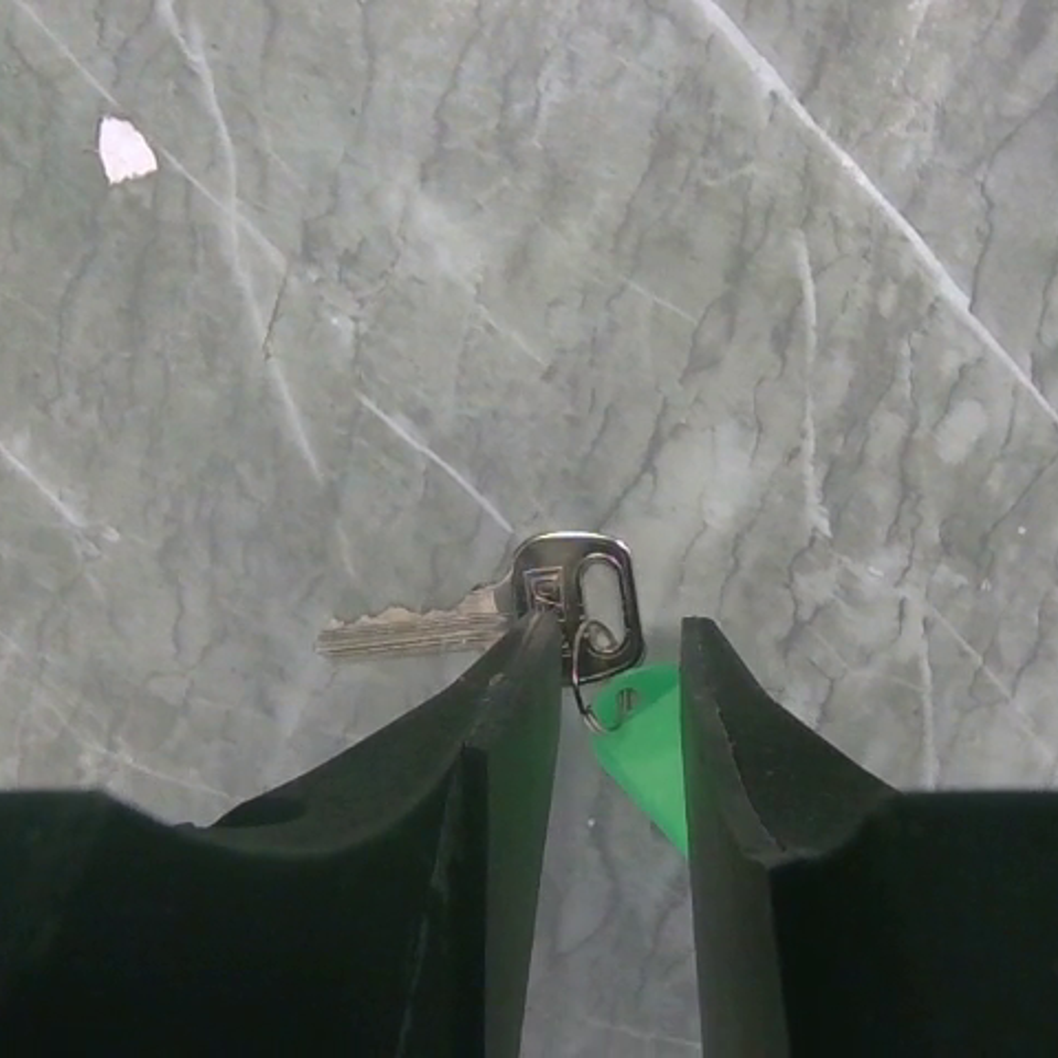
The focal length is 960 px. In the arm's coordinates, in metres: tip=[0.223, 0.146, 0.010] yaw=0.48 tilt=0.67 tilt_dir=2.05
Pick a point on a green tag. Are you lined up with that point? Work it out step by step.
Green tag: pixel (635, 706)
Going straight down, the gripper lands at: (614, 631)
Error right in the image ≈ 0.003 m
Error up in the image ≈ -0.012 m
Image right, in the arm's axes = (cos(yaw), sin(yaw)) = (cos(0.48), sin(0.48)) = (0.887, 0.462)
Image up, in the arm's axes = (-sin(yaw), cos(yaw)) = (-0.462, 0.887)
Move = error right × image right + error up × image up = 0.003 × (0.887, 0.462) + (-0.012) × (-0.462, 0.887) = (0.008, -0.009) m
New position = tip + move = (0.223, 0.146) + (0.008, -0.009) = (0.231, 0.137) m
Distance to move = √(0.008² + (-0.009)²) = 0.012 m
Lined up (within 0.02 m)? 0.012 < 0.02, so yes
